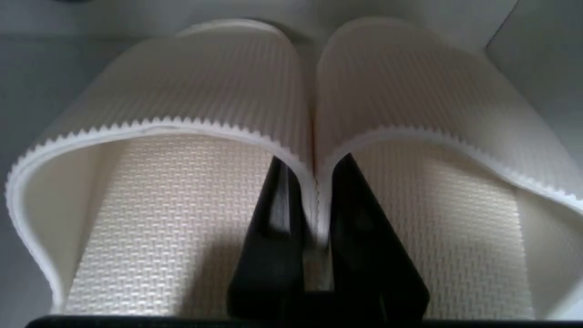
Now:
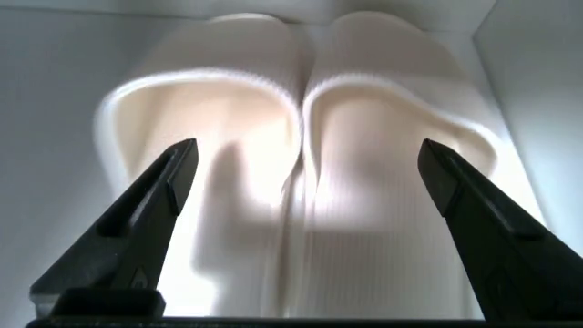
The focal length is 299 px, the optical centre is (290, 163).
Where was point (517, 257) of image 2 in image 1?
on the gripper
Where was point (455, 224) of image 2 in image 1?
on the gripper
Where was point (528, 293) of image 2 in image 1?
on the gripper
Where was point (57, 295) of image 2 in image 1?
on the gripper
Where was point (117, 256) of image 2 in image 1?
on the gripper
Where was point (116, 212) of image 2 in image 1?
on the gripper
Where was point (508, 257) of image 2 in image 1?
on the gripper
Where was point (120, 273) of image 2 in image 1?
on the gripper
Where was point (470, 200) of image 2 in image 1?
on the gripper
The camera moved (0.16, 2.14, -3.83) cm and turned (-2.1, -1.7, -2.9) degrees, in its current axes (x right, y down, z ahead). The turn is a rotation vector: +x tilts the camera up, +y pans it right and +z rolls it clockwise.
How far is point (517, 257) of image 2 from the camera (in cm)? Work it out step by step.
Same point in image 1: it moves with the camera, so can't triangulate
Depth by eye ~ 7.3 cm
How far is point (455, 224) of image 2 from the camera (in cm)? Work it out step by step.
Same point in image 1: it moves with the camera, so can't triangulate
Depth by eye ~ 10.1 cm
